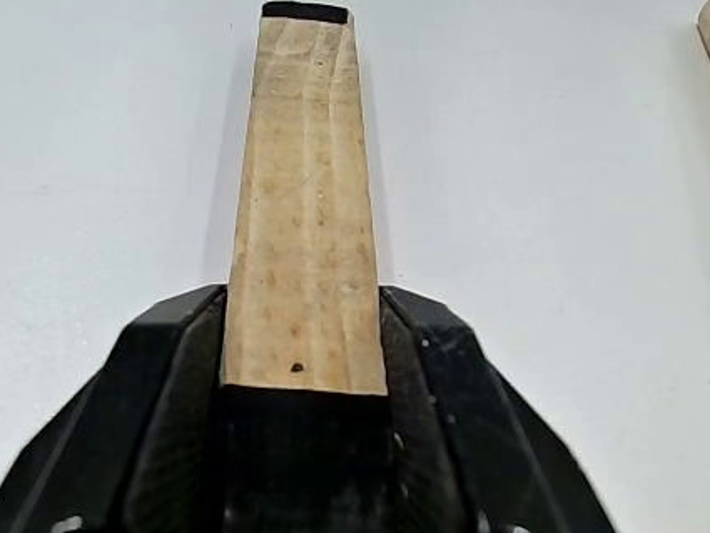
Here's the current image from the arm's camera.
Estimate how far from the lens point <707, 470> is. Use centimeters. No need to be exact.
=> 10 centimetres.
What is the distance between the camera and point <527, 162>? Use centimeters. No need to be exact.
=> 14 centimetres.
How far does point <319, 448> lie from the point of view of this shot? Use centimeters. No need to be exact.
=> 8 centimetres.
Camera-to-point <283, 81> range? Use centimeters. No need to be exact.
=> 12 centimetres.
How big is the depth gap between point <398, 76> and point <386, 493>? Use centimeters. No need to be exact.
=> 7 centimetres.
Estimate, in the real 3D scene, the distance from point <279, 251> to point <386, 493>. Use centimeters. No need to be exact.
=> 5 centimetres.
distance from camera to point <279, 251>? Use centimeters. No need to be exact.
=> 10 centimetres.
